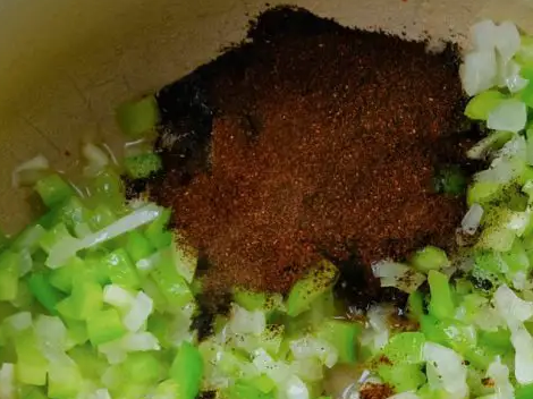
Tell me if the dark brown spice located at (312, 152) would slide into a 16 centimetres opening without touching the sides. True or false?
True.
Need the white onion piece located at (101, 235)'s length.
Approx. 3.3 centimetres.
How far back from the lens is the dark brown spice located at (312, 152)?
Approx. 40.5 centimetres.
